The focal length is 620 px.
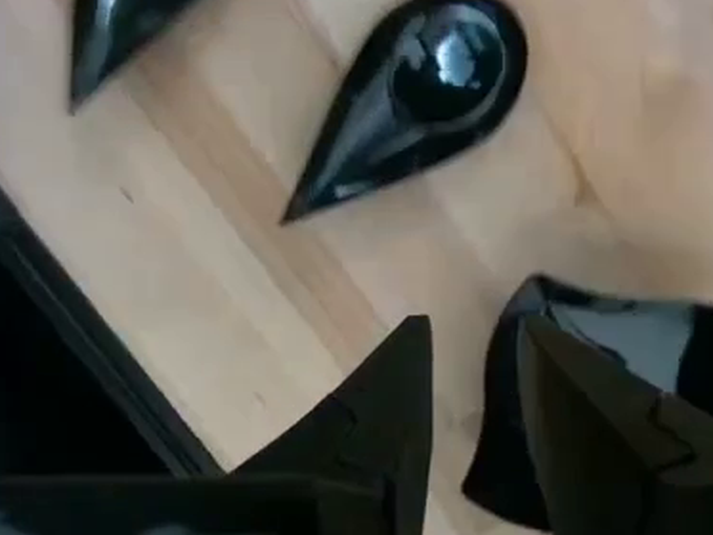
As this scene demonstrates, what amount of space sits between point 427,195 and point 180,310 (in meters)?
0.11

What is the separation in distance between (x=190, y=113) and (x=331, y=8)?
6.2 cm

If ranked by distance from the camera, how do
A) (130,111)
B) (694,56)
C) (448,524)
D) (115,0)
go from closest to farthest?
(694,56), (115,0), (130,111), (448,524)

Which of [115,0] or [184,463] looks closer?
[115,0]

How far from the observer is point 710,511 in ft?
0.15

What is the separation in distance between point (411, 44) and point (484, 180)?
1.99 inches

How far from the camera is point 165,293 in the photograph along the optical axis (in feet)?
0.82

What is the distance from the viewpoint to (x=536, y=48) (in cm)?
19.0

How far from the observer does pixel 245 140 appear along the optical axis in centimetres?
22.3

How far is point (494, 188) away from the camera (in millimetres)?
207

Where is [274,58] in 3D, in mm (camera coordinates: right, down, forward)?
(-27, -71, 212)

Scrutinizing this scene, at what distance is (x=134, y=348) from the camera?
25.9cm

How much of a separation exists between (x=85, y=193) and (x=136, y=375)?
75mm

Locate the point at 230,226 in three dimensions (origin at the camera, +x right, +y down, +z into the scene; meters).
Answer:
(-0.045, -0.015, 0.234)

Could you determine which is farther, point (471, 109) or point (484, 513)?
point (484, 513)

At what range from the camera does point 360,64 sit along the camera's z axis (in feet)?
0.63

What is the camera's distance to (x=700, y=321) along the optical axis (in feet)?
0.57

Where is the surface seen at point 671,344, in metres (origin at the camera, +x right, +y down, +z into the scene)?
(0.094, 0.023, 0.178)

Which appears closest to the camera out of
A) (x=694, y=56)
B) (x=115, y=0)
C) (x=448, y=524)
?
(x=694, y=56)

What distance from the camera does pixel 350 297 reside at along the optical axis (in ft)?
0.76

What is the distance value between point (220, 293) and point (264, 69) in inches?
3.32

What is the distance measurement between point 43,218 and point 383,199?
0.433ft

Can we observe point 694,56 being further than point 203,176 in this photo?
No
